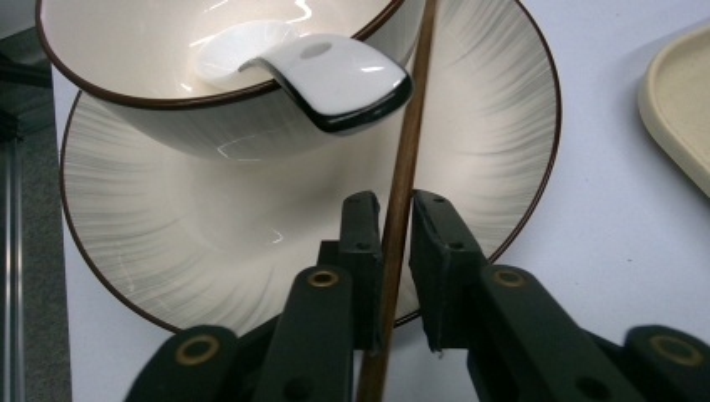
**Find the depth of the bowl @ 151,101.**
I'd say 8.3 centimeters.

**How far is the plate @ 503,126 from me, looking through this camera?**
Close to 13.6 centimeters.

**Work out how far the point at 24,97 is from the camera's viewpoint.**
I'd estimate 114.0 centimeters.

